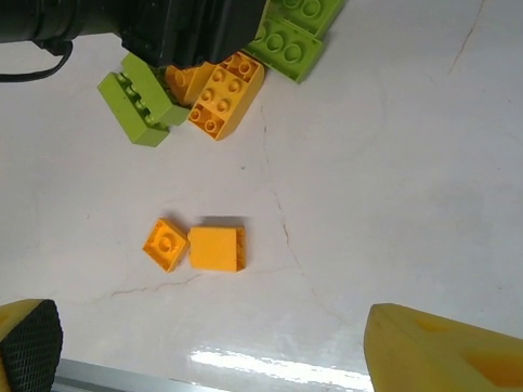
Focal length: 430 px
### To crop the orange lego seen at (167, 244) out of this picture while leaving the green brick seen at (301, 1) in, which edge, right or left, should the crop come from?
(a) left
(b) right
a

### Suppose a robot drags the orange lego seen at (167, 244) a little to the right. Relative to the image, is that toward the centre or away from the centre?
(a) away from the centre
(b) toward the centre
b

### Looking through the wrist camera, on which side of the gripper would you not find the lime green lego seen at (143, 130): right or left?
(a) left
(b) right
b

### After a quarter turn clockwise of the image, which of the green brick seen at (301, 1) or the lime green lego seen at (143, 130) lies closer to the right edge?
(a) the green brick
(b) the lime green lego
a

### Suppose the lime green lego seen at (143, 130) were carried across to the other side of the gripper. Would the gripper then be to the left of it, as the camera sees it?
(a) yes
(b) no
a

